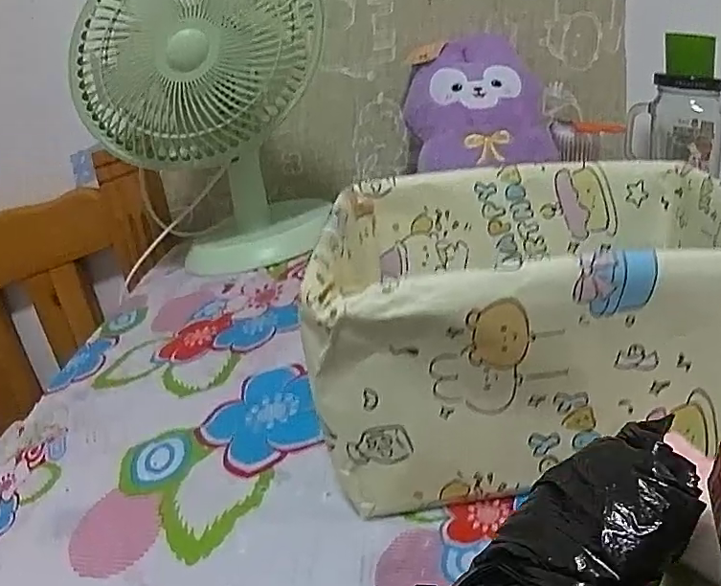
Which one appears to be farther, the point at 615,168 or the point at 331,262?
the point at 615,168

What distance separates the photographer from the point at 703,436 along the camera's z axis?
7.64 inches

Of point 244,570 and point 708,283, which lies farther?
point 244,570

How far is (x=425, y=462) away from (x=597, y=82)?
587 mm

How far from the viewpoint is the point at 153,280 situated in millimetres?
600

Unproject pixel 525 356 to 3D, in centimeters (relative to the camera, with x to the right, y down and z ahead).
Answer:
(5.2, 2.0, 18.2)

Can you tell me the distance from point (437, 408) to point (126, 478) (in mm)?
188

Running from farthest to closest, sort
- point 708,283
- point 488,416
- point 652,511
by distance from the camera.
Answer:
point 488,416
point 708,283
point 652,511

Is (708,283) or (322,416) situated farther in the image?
(322,416)

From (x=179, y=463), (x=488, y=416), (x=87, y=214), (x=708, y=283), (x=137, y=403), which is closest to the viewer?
(x=708, y=283)

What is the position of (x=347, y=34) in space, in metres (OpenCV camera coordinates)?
(-0.033, -0.299, 0.639)

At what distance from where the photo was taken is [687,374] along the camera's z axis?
0.183 m

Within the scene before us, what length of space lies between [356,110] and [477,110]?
16.9cm

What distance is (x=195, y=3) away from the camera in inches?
16.75

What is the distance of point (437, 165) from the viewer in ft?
1.843

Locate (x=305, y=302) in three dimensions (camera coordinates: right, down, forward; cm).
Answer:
(-1.7, 0.2, 18.5)

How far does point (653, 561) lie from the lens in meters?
0.097

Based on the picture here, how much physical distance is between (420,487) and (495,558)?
9.9cm

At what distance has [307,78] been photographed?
48.7cm

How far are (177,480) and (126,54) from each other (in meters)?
0.351

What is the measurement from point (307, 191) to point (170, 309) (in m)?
0.267

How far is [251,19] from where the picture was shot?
43.9 cm

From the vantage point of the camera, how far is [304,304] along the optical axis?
0.605ft
